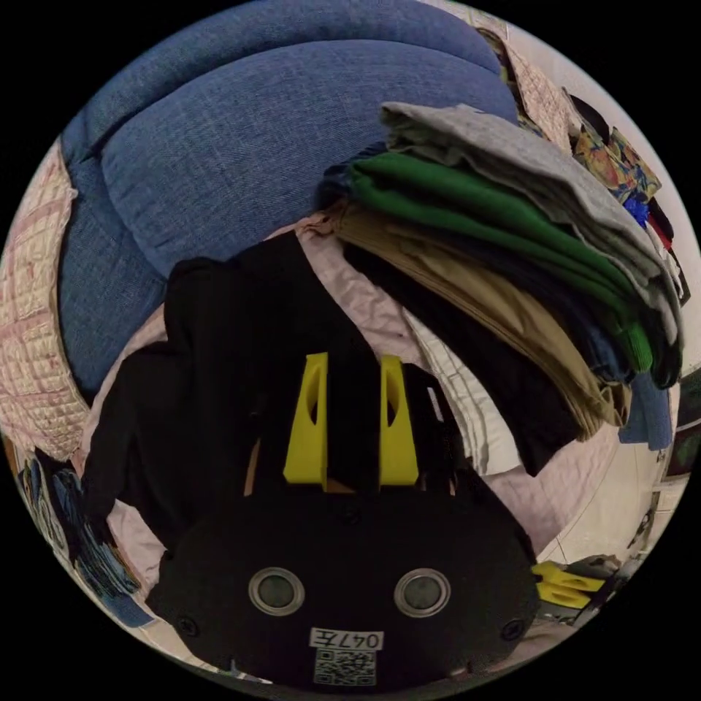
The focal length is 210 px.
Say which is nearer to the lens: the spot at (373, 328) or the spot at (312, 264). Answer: the spot at (373, 328)
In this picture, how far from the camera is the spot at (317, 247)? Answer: roughly 19.3 centimetres
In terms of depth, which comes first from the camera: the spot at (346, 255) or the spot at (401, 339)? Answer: the spot at (401, 339)
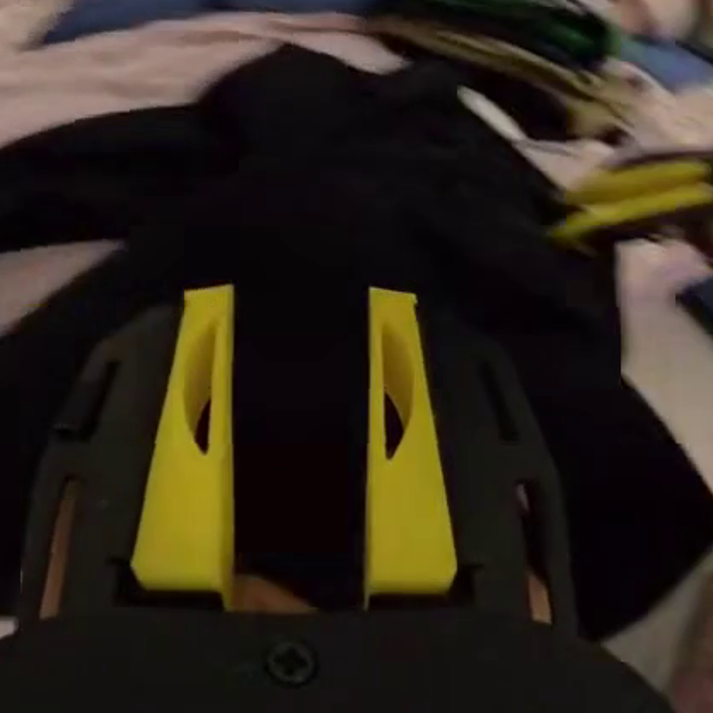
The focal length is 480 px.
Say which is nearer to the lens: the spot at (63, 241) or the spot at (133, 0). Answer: the spot at (63, 241)
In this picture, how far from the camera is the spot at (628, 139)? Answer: roughly 71.4 centimetres
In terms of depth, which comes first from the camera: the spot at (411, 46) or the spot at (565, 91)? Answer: the spot at (565, 91)
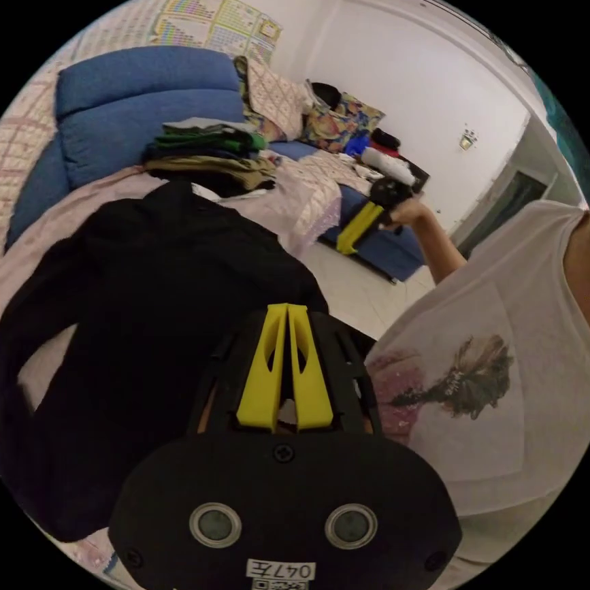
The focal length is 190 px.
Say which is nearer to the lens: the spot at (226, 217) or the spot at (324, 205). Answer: the spot at (226, 217)
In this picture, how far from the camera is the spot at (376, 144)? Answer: roughly 171.7 centimetres
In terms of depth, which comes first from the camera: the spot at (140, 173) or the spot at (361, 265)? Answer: the spot at (140, 173)
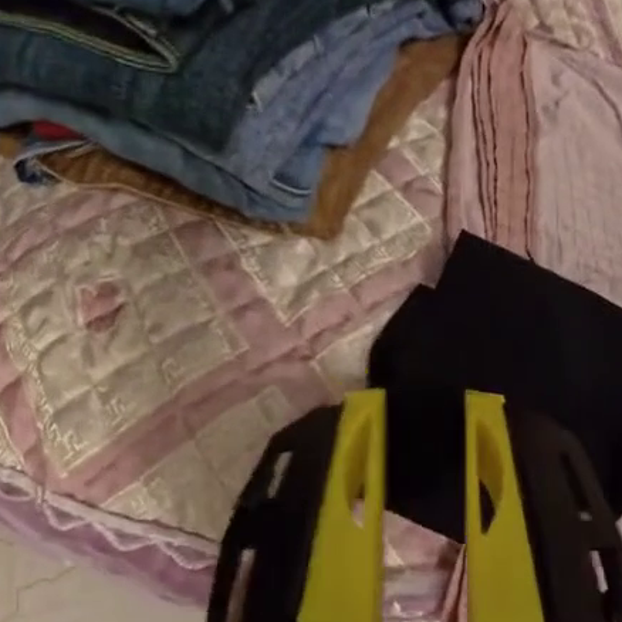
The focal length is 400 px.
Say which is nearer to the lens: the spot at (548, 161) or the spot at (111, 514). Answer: the spot at (111, 514)
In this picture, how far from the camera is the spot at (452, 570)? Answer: roughly 18.6 centimetres
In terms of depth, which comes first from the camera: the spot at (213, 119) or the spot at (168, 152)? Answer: the spot at (213, 119)
